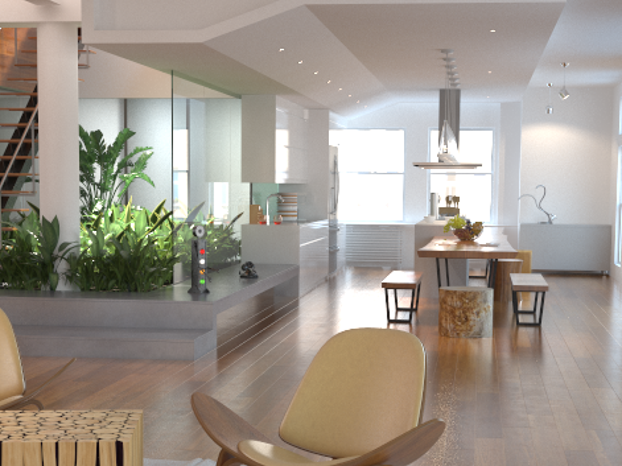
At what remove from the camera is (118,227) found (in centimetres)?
1072

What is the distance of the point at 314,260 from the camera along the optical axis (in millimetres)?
14535

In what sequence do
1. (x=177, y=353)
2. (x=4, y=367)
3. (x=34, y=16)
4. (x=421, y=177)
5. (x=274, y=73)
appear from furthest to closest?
(x=421, y=177), (x=274, y=73), (x=34, y=16), (x=177, y=353), (x=4, y=367)

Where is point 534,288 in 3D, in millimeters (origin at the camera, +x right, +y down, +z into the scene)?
(2016, 501, 10531)

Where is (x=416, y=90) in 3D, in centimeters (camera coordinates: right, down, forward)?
(140, -188, 1568)

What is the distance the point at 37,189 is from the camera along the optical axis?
544 inches

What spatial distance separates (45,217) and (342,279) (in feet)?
21.6

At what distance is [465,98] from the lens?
55.8 ft

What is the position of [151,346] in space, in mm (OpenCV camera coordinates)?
(-1158, 825, 8476)

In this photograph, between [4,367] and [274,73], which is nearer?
[4,367]

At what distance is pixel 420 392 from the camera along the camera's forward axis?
13.6ft

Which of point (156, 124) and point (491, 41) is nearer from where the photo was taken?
point (491, 41)

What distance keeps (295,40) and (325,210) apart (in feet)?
20.6

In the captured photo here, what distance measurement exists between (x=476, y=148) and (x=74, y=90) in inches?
370

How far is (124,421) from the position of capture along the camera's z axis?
3717 millimetres

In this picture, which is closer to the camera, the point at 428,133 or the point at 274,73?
the point at 274,73

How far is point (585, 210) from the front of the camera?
17262mm

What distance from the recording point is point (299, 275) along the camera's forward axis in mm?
13296

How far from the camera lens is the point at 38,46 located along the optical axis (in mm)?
9827

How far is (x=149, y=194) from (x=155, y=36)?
5.85 m

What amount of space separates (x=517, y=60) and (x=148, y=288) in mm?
4368

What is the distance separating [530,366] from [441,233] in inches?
200

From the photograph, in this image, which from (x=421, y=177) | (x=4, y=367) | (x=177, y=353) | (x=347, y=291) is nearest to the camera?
(x=4, y=367)
